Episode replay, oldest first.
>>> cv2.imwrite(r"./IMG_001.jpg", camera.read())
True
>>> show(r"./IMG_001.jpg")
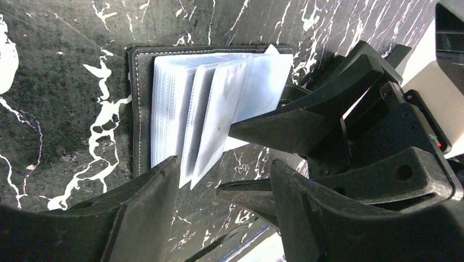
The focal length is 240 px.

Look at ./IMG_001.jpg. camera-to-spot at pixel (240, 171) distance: 294 mm
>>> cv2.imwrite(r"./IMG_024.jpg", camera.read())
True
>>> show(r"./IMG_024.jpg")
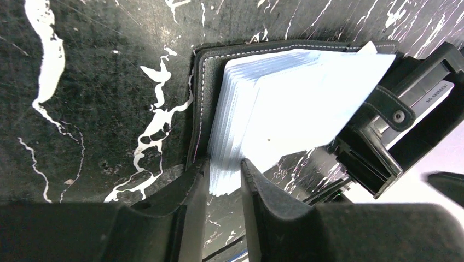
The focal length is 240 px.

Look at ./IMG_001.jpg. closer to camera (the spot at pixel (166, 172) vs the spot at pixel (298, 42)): the spot at pixel (166, 172)
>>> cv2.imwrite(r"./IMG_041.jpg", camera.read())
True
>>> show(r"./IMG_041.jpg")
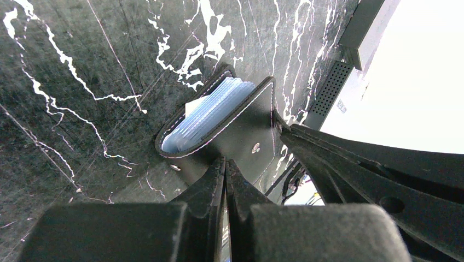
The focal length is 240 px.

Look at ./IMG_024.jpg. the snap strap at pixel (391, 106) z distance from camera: 198 mm
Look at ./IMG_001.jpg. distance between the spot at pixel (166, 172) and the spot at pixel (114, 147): 60 mm
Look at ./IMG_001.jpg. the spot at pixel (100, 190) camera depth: 166 mm
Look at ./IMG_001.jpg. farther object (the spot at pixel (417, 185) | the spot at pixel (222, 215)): the spot at pixel (222, 215)
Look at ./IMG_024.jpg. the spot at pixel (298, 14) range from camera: 122 mm
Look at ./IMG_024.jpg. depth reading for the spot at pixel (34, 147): 88 mm
